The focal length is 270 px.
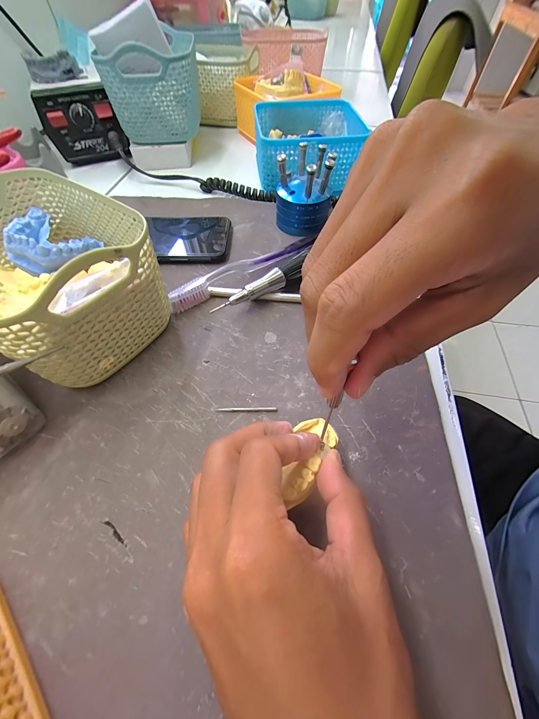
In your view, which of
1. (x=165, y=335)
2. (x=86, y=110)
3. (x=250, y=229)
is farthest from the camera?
(x=86, y=110)

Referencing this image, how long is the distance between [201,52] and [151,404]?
65.5cm

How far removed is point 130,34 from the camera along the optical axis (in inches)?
12.51

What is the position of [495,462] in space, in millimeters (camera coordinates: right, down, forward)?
(311, 141, 377)

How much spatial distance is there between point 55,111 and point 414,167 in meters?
0.502

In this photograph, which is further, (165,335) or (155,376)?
(165,335)

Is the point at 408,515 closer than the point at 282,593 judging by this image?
No

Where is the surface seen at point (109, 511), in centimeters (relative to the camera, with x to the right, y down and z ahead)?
(-9.2, 8.7, 15.8)

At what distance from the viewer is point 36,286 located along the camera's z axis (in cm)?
20.4

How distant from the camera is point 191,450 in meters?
0.178

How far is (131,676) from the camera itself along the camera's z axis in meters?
0.123

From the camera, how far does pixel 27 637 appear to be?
0.426 feet

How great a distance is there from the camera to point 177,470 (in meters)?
0.171

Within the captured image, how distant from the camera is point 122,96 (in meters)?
0.334

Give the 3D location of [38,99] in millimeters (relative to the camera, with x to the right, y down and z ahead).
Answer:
(-289, -325, 343)

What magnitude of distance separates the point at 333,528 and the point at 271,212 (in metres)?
0.330

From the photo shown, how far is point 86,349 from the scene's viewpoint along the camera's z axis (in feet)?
0.560

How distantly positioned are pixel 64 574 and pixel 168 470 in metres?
0.067

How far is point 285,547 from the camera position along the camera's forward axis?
91 millimetres

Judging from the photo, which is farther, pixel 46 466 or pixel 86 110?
pixel 86 110

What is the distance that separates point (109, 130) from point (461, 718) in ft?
2.066

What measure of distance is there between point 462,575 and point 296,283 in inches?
8.66

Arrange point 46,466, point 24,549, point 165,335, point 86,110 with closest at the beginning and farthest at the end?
point 24,549 < point 46,466 < point 165,335 < point 86,110
